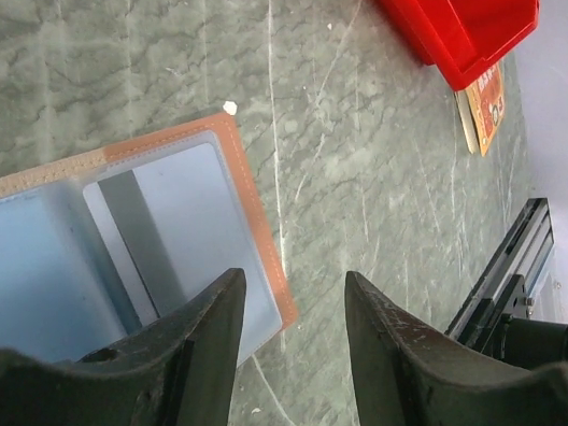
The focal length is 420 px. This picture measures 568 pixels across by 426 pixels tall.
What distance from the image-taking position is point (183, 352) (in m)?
0.08

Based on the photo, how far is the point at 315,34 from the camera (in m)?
0.24

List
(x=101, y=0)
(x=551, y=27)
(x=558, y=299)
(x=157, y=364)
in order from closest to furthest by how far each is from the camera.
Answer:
(x=157, y=364), (x=101, y=0), (x=551, y=27), (x=558, y=299)

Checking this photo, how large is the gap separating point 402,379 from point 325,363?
0.18 metres

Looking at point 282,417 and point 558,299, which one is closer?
point 282,417

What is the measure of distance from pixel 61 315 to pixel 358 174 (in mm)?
186

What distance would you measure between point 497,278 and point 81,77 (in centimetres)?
44.2

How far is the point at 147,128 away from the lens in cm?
16.4

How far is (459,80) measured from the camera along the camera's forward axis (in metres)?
0.31

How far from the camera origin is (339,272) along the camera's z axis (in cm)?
24.6

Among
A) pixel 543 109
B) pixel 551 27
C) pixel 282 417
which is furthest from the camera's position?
pixel 543 109

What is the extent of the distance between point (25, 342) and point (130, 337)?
0.05m

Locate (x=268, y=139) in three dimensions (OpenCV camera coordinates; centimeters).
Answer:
(-0.8, -3.6, 20.9)

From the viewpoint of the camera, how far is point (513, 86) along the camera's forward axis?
0.52 m

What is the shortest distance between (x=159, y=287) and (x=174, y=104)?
7.4cm

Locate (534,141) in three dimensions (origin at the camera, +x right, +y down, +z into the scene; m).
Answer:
(0.357, -0.102, 0.589)

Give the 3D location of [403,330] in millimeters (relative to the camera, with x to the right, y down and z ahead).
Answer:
(26, 26, 90)

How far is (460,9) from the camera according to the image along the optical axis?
335 millimetres

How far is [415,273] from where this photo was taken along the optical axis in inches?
12.30

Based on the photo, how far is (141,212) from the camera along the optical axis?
0.15 meters

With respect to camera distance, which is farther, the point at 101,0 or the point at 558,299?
the point at 558,299

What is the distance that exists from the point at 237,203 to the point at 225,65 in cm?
6.4

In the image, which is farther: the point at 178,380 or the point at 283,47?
the point at 283,47
